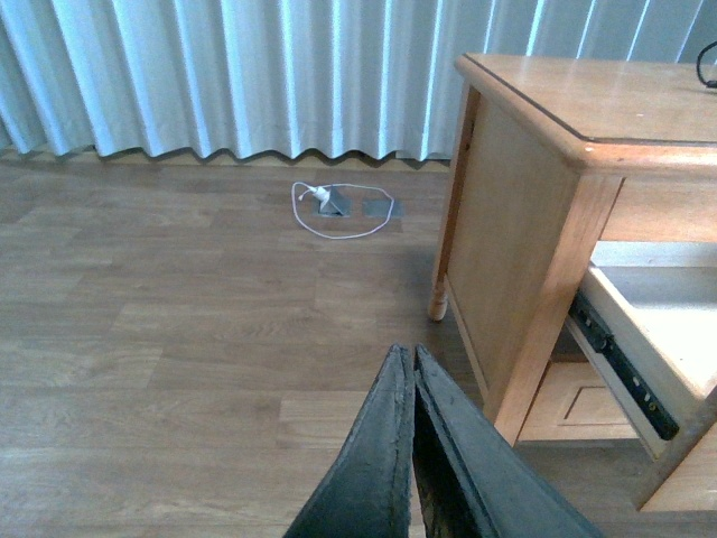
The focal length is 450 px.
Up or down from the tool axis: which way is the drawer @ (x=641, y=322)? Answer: down
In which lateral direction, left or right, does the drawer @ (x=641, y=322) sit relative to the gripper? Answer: right
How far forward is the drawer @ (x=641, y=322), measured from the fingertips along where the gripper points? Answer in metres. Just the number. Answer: 0.221
